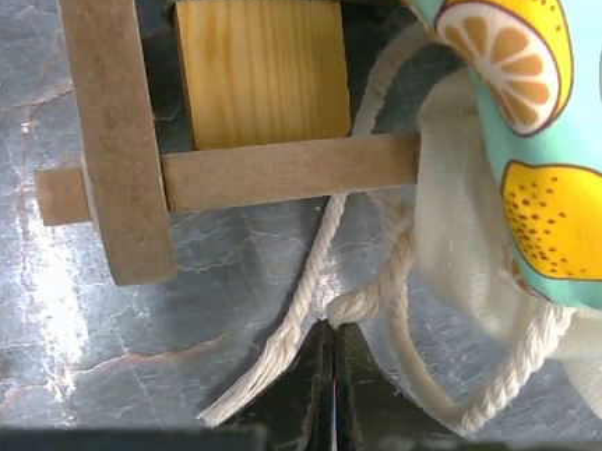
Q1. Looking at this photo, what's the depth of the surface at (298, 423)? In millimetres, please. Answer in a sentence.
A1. The camera's distance to the surface at (298, 423) comes out to 79 millimeters.

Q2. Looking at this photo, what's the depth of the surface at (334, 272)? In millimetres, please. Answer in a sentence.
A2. The distance from the camera to the surface at (334, 272) is 200 millimeters.

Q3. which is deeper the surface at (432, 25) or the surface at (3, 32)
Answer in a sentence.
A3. Of the surface at (432, 25) and the surface at (3, 32), the one farther from the camera is the surface at (3, 32).

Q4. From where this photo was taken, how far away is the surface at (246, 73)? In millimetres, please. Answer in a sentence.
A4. Relative to the camera, the surface at (246, 73) sits at a depth of 108 millimeters.

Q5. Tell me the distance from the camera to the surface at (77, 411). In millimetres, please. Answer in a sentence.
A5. The range from the camera to the surface at (77, 411) is 181 millimeters.

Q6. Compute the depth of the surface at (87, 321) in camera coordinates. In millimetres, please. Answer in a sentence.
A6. From the lens, the surface at (87, 321) is about 180 millimeters away.

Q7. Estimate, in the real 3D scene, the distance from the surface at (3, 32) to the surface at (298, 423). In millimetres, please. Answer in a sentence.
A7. The segment joining the surface at (3, 32) and the surface at (298, 423) has a length of 150 millimeters.

